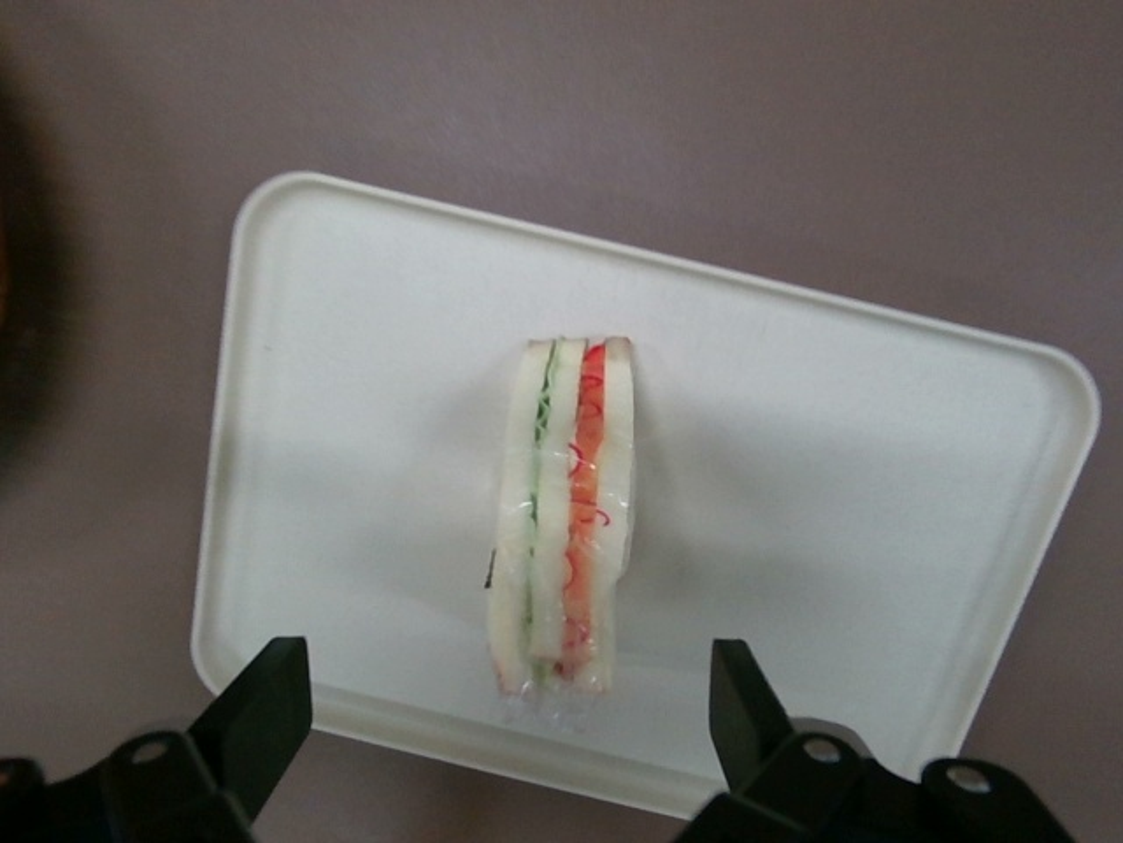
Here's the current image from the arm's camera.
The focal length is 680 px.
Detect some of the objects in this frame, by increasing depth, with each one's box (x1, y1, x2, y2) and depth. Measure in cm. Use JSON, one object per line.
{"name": "wrapped sandwich", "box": [488, 337, 633, 697], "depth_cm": 25.4}
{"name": "white tray", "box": [193, 174, 1098, 817], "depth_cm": 30.9}
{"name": "dark round object", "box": [0, 70, 67, 467], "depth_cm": 31.1}

